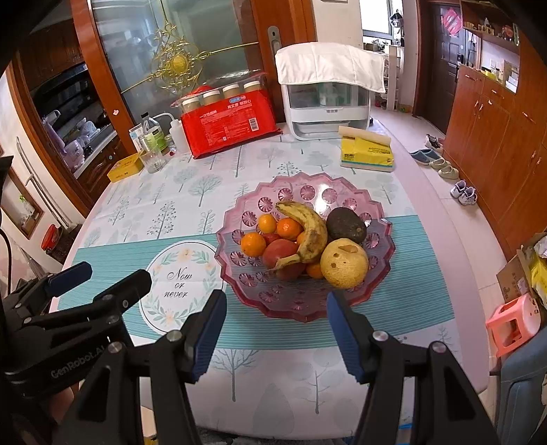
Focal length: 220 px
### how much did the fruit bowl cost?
I can't tell what the bowl cost from a photo.

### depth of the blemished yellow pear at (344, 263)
9.8in

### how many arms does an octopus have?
An octopus has eight arms.

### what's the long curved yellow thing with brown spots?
It looks like a ripe banana.

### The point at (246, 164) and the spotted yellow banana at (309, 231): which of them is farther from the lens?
the point at (246, 164)

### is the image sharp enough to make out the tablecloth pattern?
Yes, the tree pattern on the tablecloth is clear.

